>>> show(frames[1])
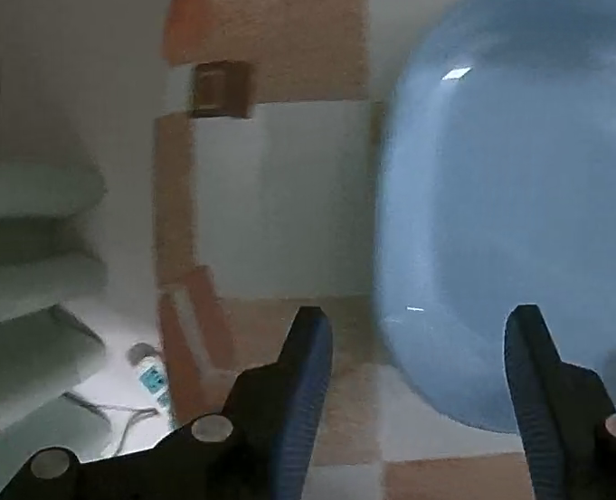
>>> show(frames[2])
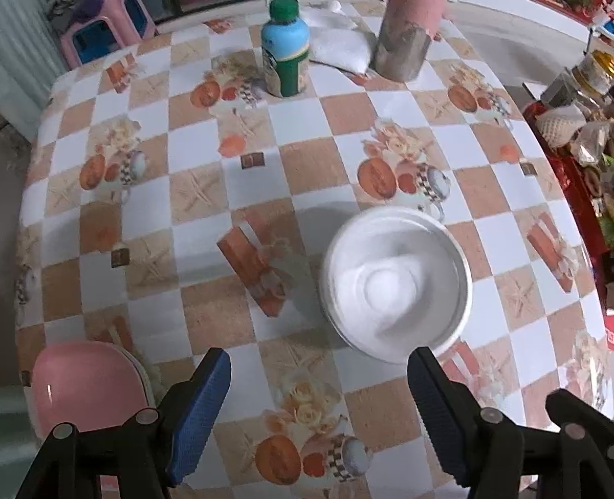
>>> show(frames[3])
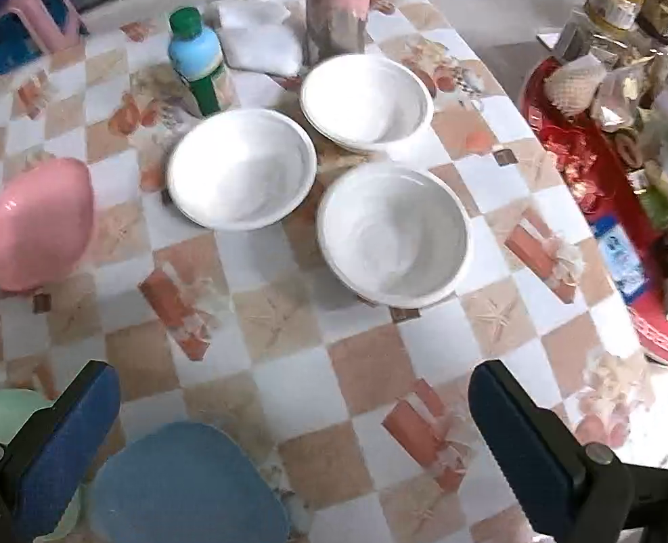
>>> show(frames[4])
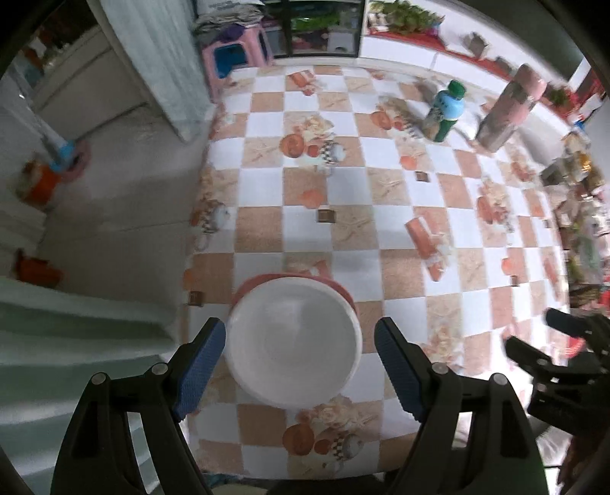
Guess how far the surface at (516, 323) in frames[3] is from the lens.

Roughly 34.8 cm.

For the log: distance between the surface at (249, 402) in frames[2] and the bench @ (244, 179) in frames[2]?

Roughly 21.5 cm.

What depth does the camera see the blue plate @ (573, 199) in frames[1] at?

Roughly 16.7 cm.

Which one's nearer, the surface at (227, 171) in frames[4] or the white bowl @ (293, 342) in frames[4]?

The white bowl @ (293, 342) in frames[4].

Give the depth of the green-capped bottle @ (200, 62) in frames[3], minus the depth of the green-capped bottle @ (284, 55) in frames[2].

5.3 cm.

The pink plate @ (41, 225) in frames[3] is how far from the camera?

Roughly 35.4 cm.

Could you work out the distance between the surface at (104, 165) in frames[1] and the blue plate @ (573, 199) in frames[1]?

Roughly 72.5 cm.

